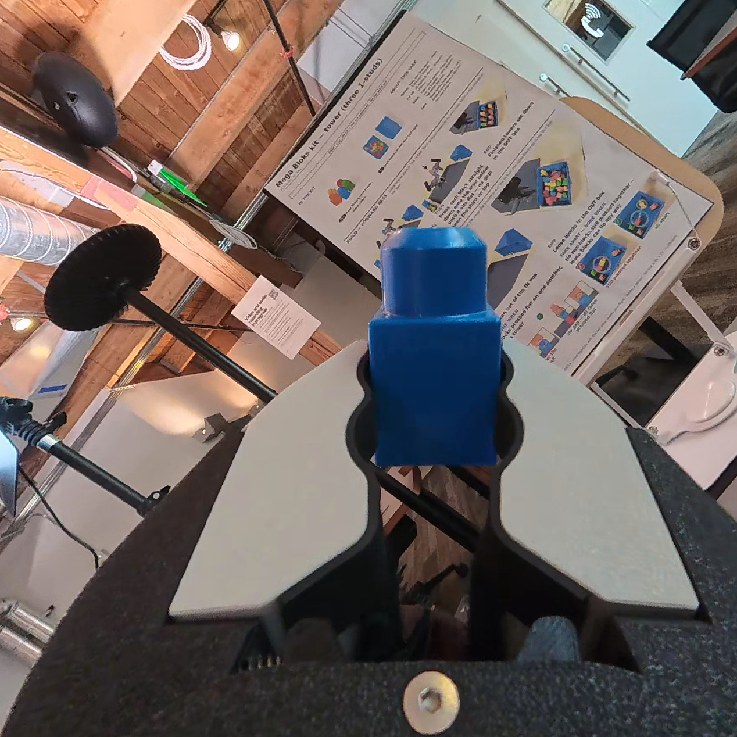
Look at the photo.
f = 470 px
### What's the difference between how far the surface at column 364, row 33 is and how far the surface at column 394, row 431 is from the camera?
14.1 feet

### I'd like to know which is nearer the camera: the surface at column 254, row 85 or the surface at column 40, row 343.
the surface at column 40, row 343

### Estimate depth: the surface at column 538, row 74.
14.5 feet

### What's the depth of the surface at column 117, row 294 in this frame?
5.5 feet

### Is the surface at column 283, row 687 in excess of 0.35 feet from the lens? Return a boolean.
false

